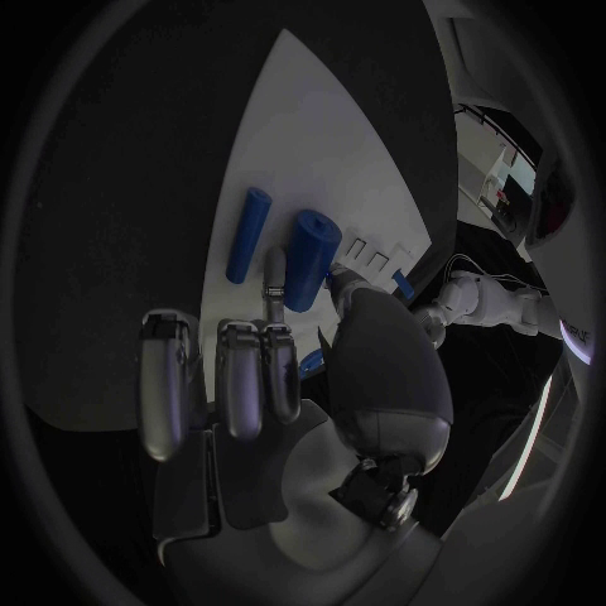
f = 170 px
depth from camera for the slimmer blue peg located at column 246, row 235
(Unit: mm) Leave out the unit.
87
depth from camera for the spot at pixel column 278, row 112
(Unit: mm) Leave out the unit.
64
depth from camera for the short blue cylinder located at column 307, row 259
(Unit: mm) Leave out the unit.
106
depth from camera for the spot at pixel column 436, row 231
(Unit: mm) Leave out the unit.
275
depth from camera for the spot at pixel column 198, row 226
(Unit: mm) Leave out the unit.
87
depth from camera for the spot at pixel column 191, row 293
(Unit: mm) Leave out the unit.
114
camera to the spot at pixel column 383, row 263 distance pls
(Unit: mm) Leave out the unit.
188
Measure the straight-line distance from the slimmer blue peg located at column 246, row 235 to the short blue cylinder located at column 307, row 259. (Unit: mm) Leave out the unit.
39
